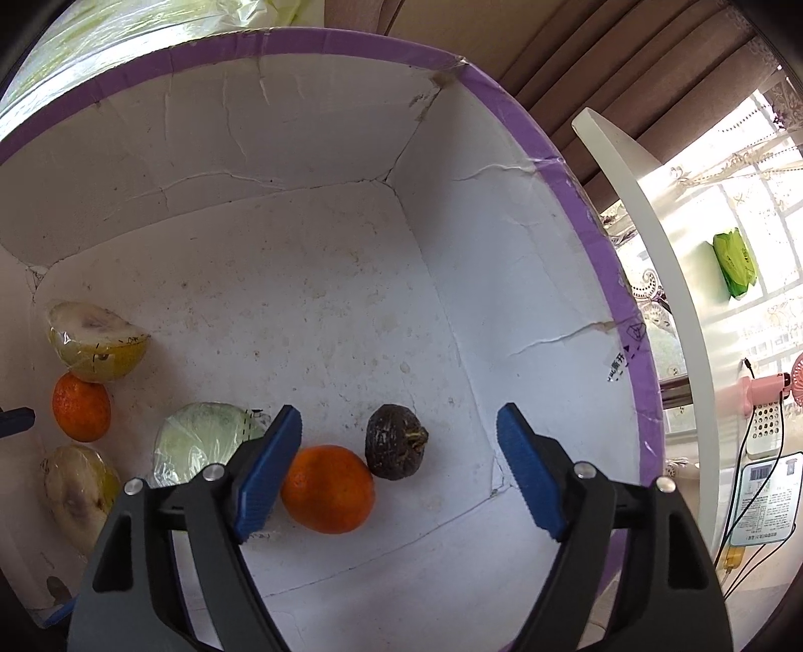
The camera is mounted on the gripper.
Input: If the dark wrinkled fruit located at x=394, y=449 were moved halfway toward the wrapped green half fruit located at x=201, y=441, would it then be right of the wrapped green half fruit located at x=201, y=441 in the camera's view?
Output: yes
Input: To close the gap between the wrapped green half fruit located at x=201, y=441 and the dark wrinkled fruit located at x=394, y=449 by moving only the wrapped green half fruit located at x=201, y=441, which way should the arm slide it in the image, right or left?
Output: right
